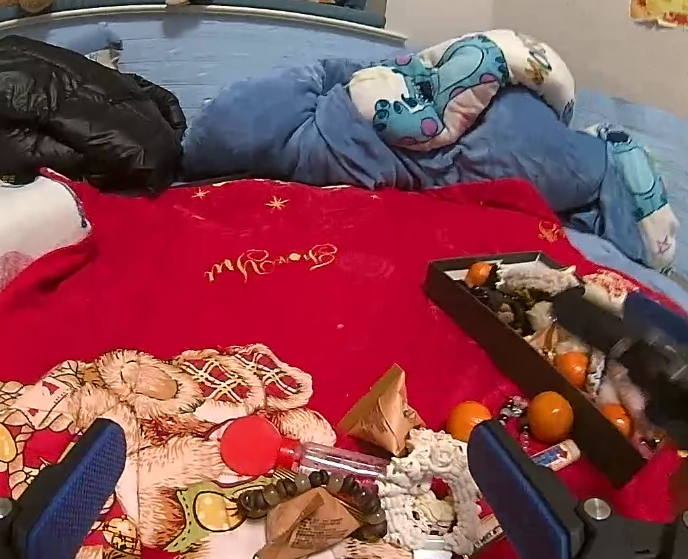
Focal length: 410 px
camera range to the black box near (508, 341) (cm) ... 36
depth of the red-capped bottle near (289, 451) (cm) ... 23
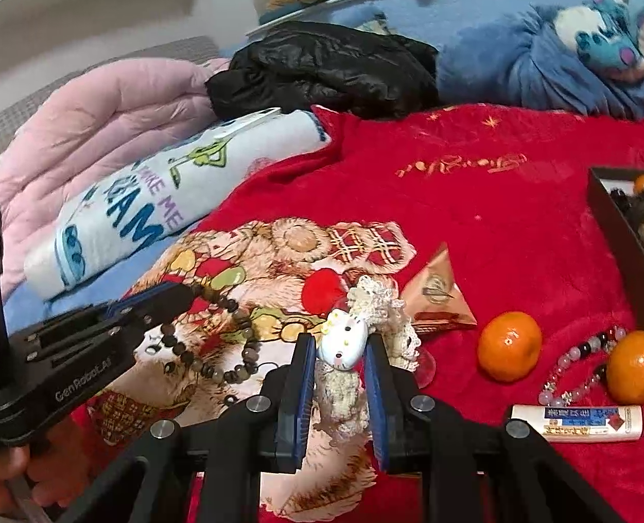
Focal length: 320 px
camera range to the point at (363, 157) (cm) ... 50
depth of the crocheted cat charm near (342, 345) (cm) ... 11
